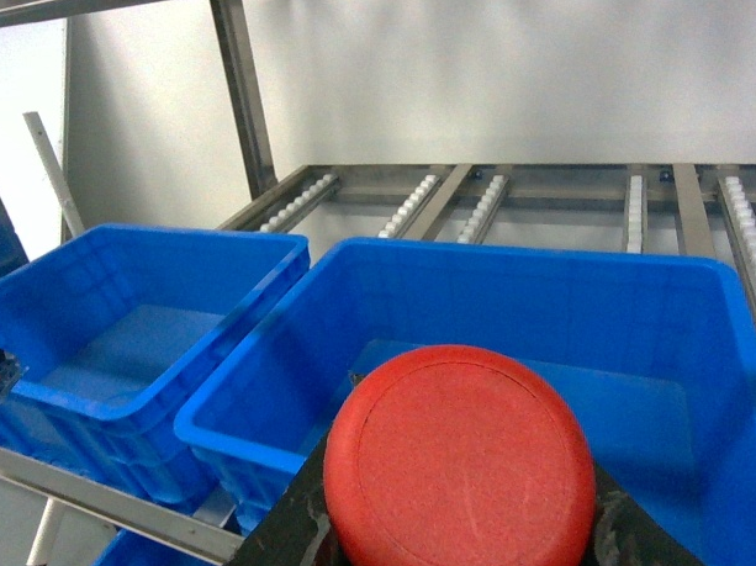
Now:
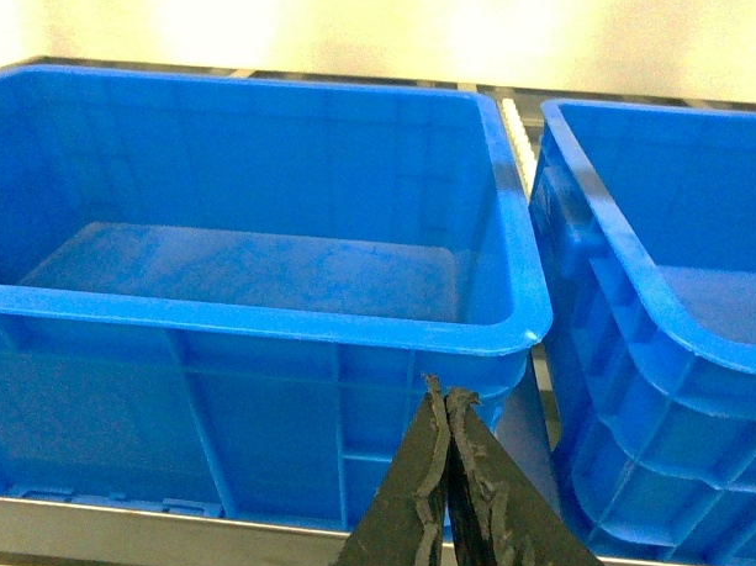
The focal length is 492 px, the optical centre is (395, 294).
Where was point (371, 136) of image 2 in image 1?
[611, 293]
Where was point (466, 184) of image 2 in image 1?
[705, 342]
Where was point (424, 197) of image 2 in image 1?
[659, 342]
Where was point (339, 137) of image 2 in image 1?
[581, 293]
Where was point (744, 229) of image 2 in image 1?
out of view
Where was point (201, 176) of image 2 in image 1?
[459, 314]
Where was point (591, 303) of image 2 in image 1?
out of view
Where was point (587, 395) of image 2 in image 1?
out of view
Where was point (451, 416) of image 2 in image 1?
on the gripper
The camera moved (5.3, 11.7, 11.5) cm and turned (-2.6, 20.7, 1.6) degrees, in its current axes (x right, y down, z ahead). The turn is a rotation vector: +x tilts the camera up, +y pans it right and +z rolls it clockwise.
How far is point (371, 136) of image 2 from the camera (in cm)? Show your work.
Match in image 1: (611, 293)
Lens distortion: small
With the camera's turn undone = (611, 293) rotated by (2.6, -20.7, -1.6) degrees = (421, 268)
Parallax in y = 268 − 136 = 132 px
Pixels from centre = 268 − 294 = -26 px
Depth = (focal length × move down − pixels from centre × move ahead) / parallax = (492 × 11.7 − (-26) × 11.5) / 132 = (5756.4 − (-299)) / 132 = 6055.4 / 132 = 45.9 cm
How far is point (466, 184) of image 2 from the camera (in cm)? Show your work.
Match in image 1: (705, 342)
Lens distortion: small
With the camera's turn undone = (705, 342) rotated by (2.6, -20.7, -1.6) degrees = (495, 309)
Parallax in y = 309 − 184 = 125 px
Pixels from centre = 309 − 294 = 15 px
Depth = (focal length × move down − pixels from centre × move ahead) / parallax = (492 × 11.7 − 15 × 11.5) / 125 = (5756.4 − 172.5) / 125 = 5583.9 / 125 = 44.7 cm
